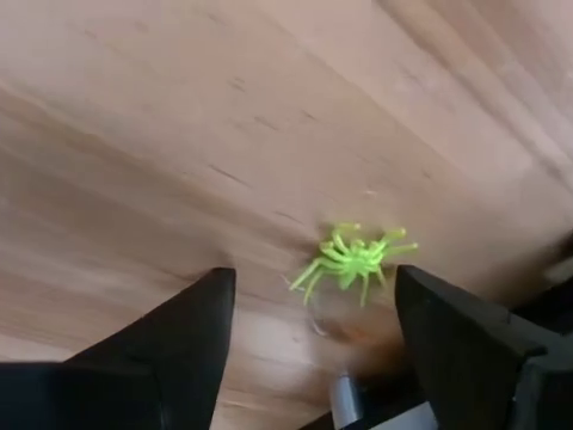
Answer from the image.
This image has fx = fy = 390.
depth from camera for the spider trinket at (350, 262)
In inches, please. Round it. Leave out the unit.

4

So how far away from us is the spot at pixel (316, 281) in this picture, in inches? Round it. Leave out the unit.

4

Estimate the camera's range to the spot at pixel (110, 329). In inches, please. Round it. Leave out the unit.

5

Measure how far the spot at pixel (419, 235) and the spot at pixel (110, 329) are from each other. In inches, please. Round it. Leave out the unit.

4

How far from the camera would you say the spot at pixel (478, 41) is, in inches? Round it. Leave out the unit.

3

